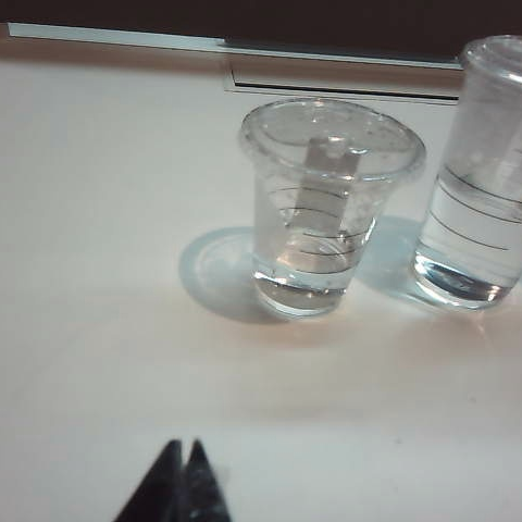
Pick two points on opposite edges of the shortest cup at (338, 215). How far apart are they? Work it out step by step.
Actual size ≈ 11.4 cm
Endpoints: (328, 99), (345, 291)
Apparent size = √((345 - 328)² + (291 - 99)²) = 193 px
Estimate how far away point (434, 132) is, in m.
0.55
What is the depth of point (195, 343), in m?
0.28
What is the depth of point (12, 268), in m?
0.31
